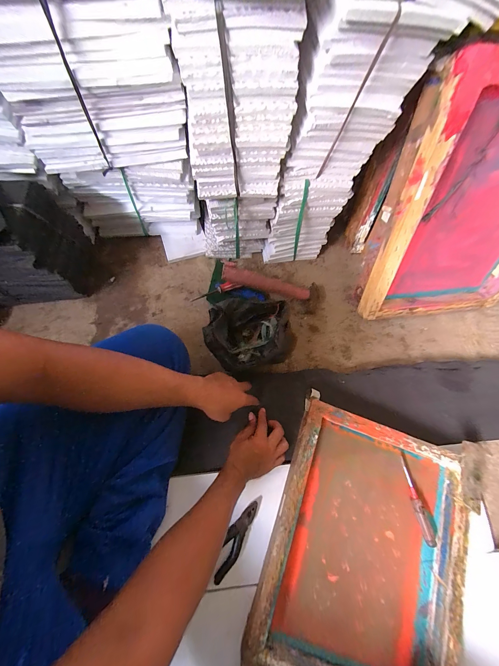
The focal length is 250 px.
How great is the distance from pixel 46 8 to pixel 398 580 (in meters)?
1.057

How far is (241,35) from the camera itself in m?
0.299

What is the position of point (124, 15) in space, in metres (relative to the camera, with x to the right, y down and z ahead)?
(-0.168, -0.429, 0.337)

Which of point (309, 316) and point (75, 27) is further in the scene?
point (309, 316)

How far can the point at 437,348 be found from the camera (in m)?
0.652

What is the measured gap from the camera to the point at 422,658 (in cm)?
43.6

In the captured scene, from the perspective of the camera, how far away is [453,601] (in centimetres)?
44.9

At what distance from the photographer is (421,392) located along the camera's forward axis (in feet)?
1.997

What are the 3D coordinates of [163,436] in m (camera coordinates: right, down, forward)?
(-0.167, 0.201, 0.483)

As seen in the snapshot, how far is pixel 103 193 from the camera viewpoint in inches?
22.67

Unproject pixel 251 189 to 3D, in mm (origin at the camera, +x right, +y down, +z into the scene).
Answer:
(3, -279, 484)

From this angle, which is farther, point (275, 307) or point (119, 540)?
point (275, 307)

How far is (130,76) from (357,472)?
0.829m

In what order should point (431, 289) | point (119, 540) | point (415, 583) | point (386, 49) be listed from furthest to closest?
point (431, 289), point (415, 583), point (119, 540), point (386, 49)

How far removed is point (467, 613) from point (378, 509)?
0.707 ft

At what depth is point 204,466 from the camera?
1.757 feet

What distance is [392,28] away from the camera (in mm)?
288

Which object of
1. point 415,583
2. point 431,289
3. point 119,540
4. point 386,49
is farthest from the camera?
point 431,289

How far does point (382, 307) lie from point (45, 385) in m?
0.692

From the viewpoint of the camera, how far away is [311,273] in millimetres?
714

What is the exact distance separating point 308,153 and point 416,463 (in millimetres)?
672

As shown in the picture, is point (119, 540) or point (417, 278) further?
point (417, 278)

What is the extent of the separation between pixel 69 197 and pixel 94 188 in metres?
0.076
